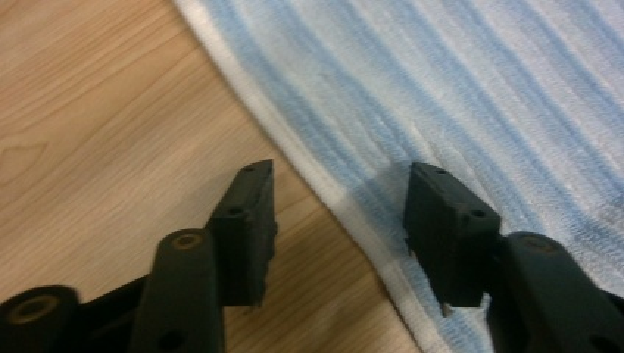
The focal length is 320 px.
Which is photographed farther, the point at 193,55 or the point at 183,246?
the point at 193,55

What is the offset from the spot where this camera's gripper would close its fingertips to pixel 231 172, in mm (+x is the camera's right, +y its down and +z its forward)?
(-38, -8, 0)

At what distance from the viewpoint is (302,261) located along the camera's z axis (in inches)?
4.28

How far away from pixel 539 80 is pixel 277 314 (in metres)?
0.129

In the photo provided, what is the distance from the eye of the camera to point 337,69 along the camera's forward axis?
119mm

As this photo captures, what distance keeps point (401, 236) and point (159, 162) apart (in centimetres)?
8.9

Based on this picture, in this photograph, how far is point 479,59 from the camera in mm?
121

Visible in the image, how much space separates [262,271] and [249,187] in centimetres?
2.1

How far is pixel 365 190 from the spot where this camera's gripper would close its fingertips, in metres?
0.009

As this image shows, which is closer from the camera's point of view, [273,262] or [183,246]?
[183,246]

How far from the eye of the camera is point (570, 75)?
0.120 meters

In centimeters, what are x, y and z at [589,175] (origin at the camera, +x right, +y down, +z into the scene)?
(10.1, 0.0, 11.5)

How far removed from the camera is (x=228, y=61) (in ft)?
0.389

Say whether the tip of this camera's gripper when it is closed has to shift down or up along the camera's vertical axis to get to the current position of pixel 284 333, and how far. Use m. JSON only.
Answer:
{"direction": "down", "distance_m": 0.045}

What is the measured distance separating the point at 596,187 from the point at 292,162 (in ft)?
0.362

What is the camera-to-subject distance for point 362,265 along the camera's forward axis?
10.9 cm

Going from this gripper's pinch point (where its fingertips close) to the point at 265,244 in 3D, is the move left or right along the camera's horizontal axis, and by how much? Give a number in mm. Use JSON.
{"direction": "left", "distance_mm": 22}

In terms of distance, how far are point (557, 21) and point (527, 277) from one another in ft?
0.386

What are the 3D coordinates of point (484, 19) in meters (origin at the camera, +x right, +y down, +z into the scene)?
(0.068, -0.061, 0.123)

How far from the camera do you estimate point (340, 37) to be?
12.1 centimetres

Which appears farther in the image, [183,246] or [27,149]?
[27,149]

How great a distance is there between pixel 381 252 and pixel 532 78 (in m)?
0.088

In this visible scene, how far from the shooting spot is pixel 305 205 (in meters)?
0.112

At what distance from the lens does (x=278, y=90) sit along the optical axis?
0.386 feet

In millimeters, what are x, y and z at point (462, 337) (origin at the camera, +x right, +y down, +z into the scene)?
(48, 51, 99)
